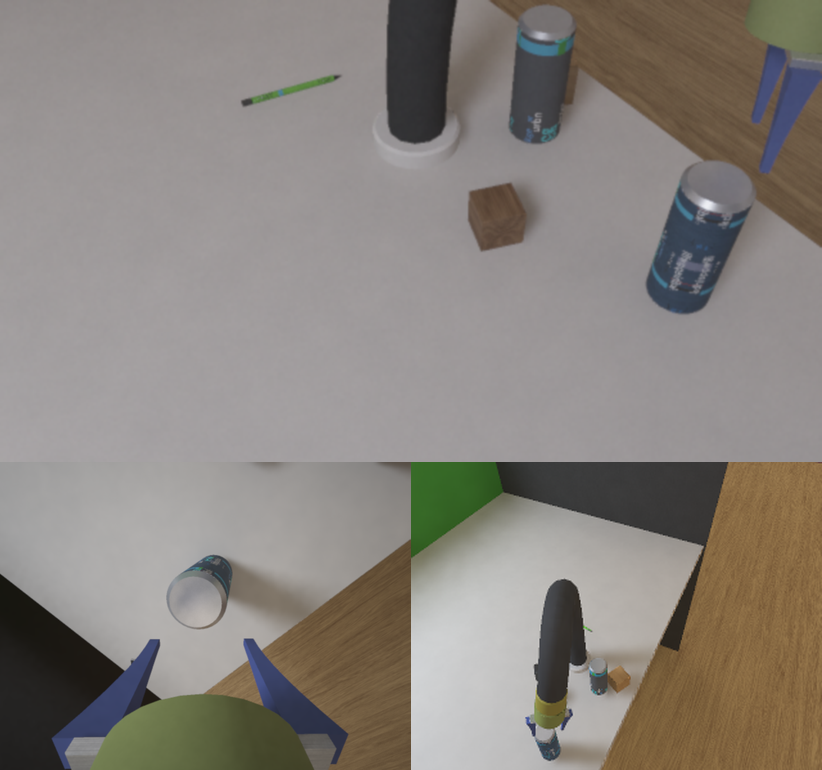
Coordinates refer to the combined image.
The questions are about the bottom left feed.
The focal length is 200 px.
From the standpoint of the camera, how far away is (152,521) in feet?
0.898

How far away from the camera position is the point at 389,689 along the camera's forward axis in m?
1.230

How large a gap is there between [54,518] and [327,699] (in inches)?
64.40

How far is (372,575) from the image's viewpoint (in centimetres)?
100.3

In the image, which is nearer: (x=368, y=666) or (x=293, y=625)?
(x=293, y=625)

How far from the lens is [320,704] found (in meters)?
1.357

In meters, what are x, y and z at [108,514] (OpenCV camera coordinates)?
(-0.138, -0.144, 0.279)

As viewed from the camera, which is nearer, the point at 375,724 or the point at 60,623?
the point at 60,623

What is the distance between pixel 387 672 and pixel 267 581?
141.6 centimetres

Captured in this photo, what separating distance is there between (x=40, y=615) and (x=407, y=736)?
7.025 feet

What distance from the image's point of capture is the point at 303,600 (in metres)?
0.282

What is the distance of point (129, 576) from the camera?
1.019 feet

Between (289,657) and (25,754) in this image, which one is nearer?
(25,754)

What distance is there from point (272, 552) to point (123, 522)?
212 millimetres

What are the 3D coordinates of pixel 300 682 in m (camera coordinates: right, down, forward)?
(0.637, 0.448, 1.316)

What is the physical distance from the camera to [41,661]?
0.397 metres

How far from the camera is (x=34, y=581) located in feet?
1.126
